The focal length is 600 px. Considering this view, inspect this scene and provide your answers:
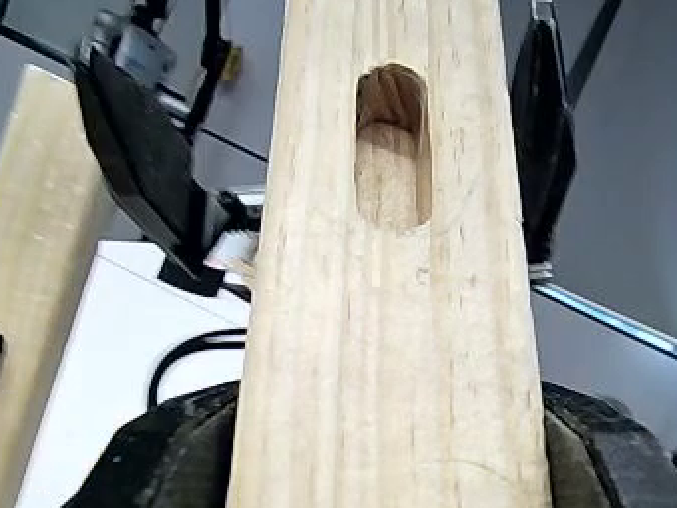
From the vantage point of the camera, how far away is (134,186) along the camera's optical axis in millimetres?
163

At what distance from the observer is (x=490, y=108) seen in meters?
0.104

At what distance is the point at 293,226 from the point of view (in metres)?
0.090

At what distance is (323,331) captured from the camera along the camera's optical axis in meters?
0.082

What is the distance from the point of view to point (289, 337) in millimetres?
81

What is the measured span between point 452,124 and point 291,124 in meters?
0.026

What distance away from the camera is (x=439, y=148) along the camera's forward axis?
9.9cm

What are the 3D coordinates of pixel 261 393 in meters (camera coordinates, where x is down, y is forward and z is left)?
(0.018, 0.077, 0.010)

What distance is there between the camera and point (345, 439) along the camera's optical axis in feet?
0.243

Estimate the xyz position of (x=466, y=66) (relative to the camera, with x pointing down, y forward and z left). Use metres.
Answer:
(-0.032, 0.108, -0.022)

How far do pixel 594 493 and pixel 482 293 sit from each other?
0.108 feet

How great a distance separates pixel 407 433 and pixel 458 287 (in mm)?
23

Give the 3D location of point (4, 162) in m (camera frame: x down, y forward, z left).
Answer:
(-0.030, 0.234, 0.116)

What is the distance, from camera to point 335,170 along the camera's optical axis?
0.096 m

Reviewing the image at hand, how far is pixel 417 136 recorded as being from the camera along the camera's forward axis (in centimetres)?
10.9

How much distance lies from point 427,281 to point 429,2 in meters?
0.057
